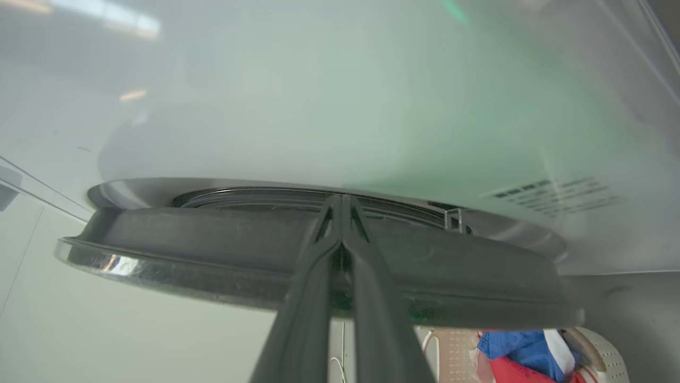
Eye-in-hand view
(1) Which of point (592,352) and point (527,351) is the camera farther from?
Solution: point (527,351)
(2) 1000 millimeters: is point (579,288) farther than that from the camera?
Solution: no
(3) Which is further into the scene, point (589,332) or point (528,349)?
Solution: point (528,349)
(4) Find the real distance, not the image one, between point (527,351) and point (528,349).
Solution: 5 millimeters
